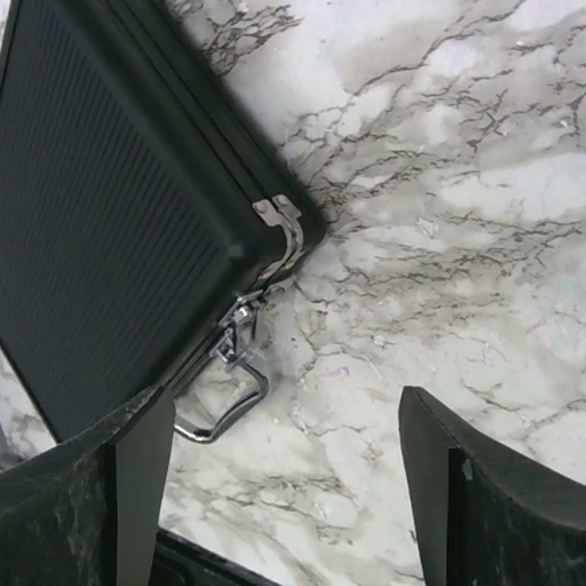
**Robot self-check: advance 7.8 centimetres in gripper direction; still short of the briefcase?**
Yes.

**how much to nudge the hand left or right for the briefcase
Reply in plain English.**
Looks like 7.6 centimetres left.

